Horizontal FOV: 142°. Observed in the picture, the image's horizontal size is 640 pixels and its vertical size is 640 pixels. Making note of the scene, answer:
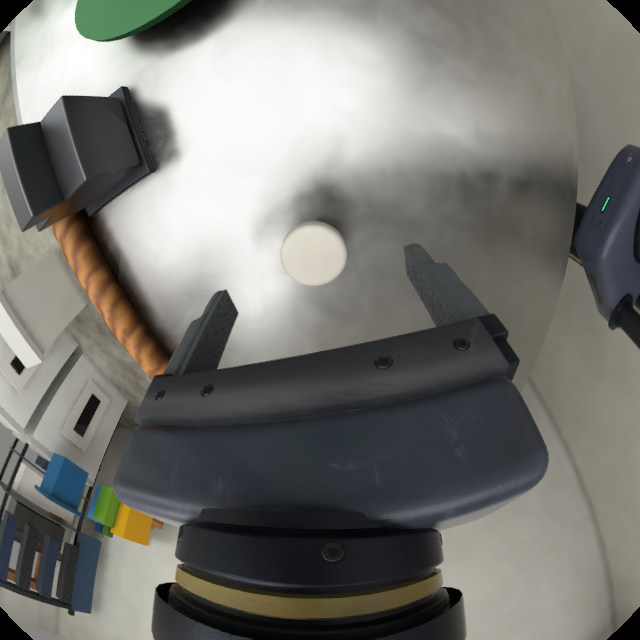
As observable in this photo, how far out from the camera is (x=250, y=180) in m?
0.172

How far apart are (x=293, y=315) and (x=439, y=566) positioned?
167.8 cm

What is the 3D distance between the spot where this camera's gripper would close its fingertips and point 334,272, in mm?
36

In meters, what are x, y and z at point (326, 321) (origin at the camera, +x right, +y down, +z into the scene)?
(0.006, 0.001, 0.255)

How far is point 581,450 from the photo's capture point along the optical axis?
0.895 meters

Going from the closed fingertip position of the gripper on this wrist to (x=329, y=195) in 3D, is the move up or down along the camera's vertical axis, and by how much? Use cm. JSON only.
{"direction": "up", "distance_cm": 7.1}

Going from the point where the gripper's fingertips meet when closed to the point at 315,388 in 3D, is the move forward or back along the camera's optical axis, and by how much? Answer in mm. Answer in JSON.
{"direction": "back", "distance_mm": 93}

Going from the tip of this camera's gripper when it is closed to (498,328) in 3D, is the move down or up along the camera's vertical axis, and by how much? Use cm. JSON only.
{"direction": "down", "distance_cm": 2.7}

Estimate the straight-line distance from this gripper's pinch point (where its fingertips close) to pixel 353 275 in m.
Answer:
0.079

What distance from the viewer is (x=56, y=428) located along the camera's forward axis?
1069mm

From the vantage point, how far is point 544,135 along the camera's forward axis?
13.0 centimetres

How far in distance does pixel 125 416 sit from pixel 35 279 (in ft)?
6.153

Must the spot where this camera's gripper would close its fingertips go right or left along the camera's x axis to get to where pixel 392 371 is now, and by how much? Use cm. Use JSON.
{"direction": "right", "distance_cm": 2.0}

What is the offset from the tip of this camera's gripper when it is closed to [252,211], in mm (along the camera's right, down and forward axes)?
(-50, -62, 34)

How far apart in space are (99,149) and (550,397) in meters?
2.296

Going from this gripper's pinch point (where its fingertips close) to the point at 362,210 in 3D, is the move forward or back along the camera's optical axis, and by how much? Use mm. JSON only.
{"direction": "forward", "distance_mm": 35}

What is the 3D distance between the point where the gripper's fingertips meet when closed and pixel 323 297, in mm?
84

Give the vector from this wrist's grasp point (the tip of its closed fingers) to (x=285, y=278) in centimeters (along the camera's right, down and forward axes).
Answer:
(-2.7, -1.3, 7.1)

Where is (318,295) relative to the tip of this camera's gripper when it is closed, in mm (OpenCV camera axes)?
(2, 1, 82)

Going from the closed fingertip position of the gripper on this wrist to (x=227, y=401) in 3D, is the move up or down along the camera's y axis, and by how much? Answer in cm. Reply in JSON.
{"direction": "down", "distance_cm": 4.6}
